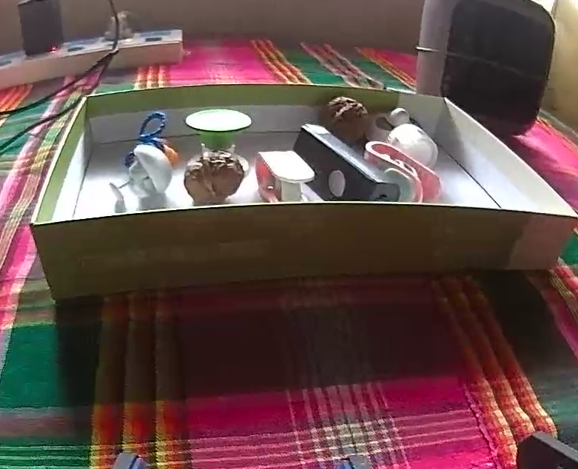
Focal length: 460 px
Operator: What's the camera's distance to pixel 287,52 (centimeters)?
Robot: It's 51.6 cm away.
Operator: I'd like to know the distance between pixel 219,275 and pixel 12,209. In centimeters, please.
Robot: approx 13.0 cm
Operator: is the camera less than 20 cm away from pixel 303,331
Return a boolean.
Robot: True
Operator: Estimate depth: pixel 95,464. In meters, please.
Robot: It's roughly 0.110 m from the lens.
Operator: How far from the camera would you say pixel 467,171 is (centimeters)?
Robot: Approximately 28.8 cm.
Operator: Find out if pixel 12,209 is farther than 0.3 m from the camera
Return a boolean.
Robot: False
